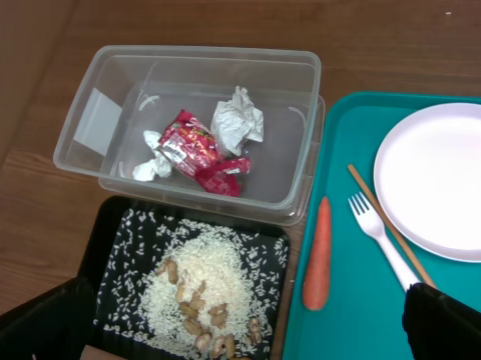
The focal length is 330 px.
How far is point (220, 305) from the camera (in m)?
0.395
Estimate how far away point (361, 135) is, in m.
0.422
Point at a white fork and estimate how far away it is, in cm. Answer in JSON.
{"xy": [368, 219], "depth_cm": 38.3}
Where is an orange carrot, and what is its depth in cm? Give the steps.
Location: (317, 275)
Opposite edges: (313, 309), (328, 201)
Size in the image = √((328 − 313)² + (309 − 201)²) = 109 px
True size ≈ 12.7 cm
Distance = focal length × true size ÷ size in the image = 330 × 12.7 ÷ 109 = 38.4 cm
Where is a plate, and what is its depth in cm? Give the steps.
Location: (471, 185)
Opposite edges: (469, 104), (469, 261)
Size in the image = 261 − 104 = 157 px
True size ≈ 18.3 cm
Distance = focal length × true size ÷ size in the image = 330 × 18.3 ÷ 157 = 38.5 cm
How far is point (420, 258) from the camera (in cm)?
36.2
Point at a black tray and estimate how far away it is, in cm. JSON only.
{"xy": [112, 343], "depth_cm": 42.1}
